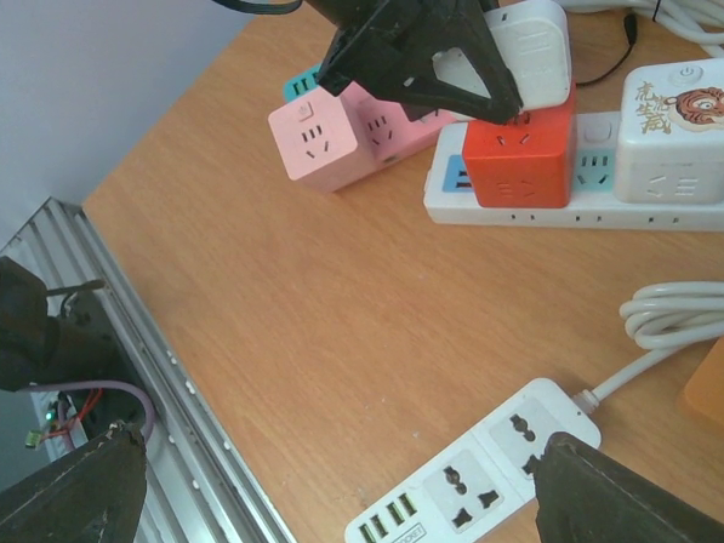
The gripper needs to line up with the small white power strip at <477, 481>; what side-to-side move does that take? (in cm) right by 7.8 cm
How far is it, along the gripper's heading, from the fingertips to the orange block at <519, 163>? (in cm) ~21.2 cm
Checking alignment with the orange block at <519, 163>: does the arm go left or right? right
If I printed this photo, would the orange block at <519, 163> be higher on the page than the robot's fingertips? yes
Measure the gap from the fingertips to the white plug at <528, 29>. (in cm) ~22.5 cm
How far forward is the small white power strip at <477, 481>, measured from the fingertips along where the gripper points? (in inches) ~4.9 in
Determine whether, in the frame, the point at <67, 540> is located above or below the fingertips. below
